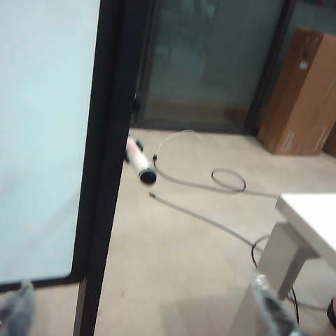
**Question:** From the camera's point of view, is the spot at (128, 191) or the spot at (5, 201) farther away?
a: the spot at (128, 191) b: the spot at (5, 201)
**Answer:** a: the spot at (128, 191)

**Question:** Is the whiteboard seen at (14, 139) more remote from the camera than the spot at (179, 272)?
a: Yes b: No
**Answer:** b: No

**Question:** hey which is further back, the spot at (24, 172) or the spot at (205, 238)
a: the spot at (24, 172) b: the spot at (205, 238)
**Answer:** b: the spot at (205, 238)

**Question:** Can you tell how far the spot at (115, 102) is from the camera?
a: 11 inches b: 35 inches c: 63 inches d: 20 inches
**Answer:** a: 11 inches

**Question:** Is the spot at (108, 142) less than 30 inches away from where the picture was taken?
a: No b: Yes
**Answer:** b: Yes

